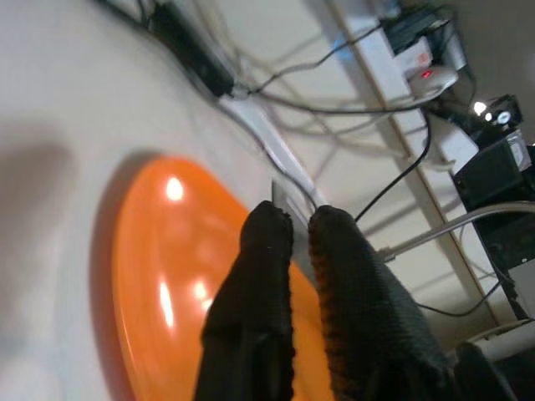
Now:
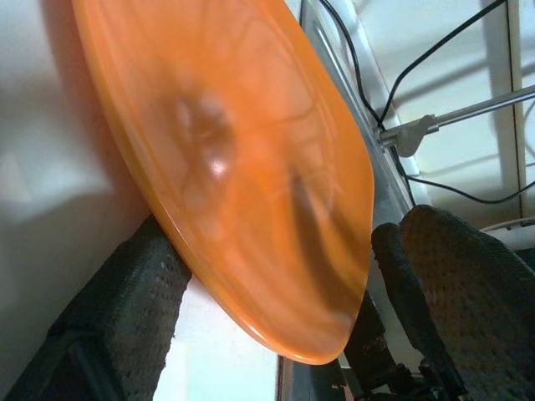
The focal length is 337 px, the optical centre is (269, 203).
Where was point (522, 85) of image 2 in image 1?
[448, 218]
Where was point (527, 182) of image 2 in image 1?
[485, 292]
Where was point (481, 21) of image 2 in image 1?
[404, 179]
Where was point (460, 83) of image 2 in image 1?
[403, 220]
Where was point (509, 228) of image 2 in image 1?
[487, 338]
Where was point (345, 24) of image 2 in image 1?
[307, 190]
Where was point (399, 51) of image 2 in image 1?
[351, 202]
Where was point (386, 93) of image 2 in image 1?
hidden
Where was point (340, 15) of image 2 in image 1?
[302, 184]
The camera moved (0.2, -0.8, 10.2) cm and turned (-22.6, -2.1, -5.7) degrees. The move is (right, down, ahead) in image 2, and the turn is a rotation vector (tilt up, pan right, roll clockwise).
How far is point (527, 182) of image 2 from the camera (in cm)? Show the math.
In image 1: (485, 292)
Lens distortion: small
With the camera's turn undone = (485, 292) rotated by (22.6, 2.1, 5.7) degrees = (491, 179)
Shift in x = 491 - 527 = -36 px
Pixels from centre = 491 - 269 = 222 px
Depth = (focal length × move right - pixels from centre × move ahead) / shift = (337 × 0.2 - 222 × 10.2) / (-36) = (67.4 - 2264.4) / (-36) = -2197 / (-36) = 61.0 cm
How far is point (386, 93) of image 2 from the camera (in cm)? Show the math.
In image 1: hidden, so can't triangulate
Estimated depth ≈ 51.0 cm
